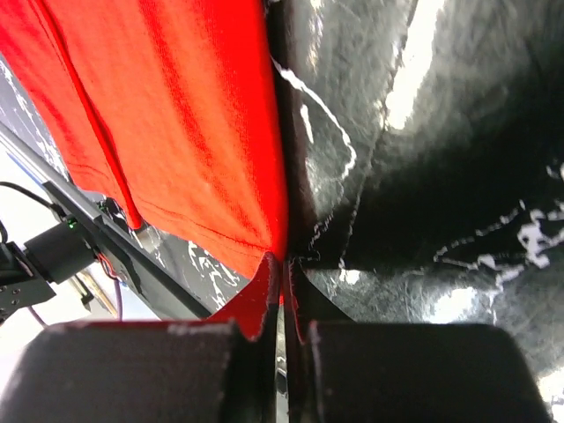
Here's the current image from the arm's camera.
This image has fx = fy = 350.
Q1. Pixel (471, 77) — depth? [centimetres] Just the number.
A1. 6.7

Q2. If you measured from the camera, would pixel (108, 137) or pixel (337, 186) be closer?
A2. pixel (337, 186)

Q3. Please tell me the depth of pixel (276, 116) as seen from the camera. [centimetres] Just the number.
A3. 10.6

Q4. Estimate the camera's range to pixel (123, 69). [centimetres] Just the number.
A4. 14.7

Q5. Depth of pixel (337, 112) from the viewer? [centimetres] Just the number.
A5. 9.3

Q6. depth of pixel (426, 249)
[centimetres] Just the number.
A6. 9.8

